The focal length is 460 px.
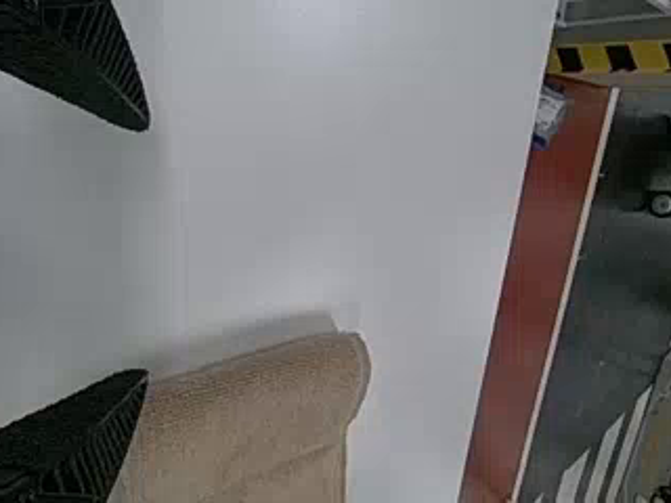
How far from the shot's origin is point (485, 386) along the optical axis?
2.466 metres

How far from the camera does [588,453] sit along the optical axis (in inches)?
166.48

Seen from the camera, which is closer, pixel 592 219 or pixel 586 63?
pixel 586 63

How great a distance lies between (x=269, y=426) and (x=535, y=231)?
2347mm

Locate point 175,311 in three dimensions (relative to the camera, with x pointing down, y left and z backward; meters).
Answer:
(0.033, 0.089, -0.251)

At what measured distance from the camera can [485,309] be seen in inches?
18.99

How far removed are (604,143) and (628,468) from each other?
4695 mm

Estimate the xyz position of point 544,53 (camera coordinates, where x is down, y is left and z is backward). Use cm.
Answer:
(-18.4, -19.4, -42.0)

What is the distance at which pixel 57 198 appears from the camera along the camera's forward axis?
0.650 ft

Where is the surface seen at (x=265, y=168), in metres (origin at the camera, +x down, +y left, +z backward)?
(-0.048, 0.041, -0.263)

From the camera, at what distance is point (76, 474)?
141mm

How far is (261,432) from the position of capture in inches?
11.00

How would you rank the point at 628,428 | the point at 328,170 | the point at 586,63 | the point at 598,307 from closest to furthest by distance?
the point at 328,170 → the point at 586,63 → the point at 598,307 → the point at 628,428

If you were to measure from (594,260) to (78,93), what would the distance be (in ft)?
11.115

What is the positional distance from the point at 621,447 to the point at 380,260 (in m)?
6.085

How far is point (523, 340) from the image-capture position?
103.13 inches

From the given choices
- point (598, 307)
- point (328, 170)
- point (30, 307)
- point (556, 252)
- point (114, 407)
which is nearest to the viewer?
point (114, 407)

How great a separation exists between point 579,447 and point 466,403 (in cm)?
426.7

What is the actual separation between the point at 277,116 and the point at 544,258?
2541 mm

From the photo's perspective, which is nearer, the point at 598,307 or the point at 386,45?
the point at 386,45

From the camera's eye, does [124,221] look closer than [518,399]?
Yes

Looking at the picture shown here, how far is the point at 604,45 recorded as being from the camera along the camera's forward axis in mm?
1723

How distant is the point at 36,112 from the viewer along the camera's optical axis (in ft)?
0.604
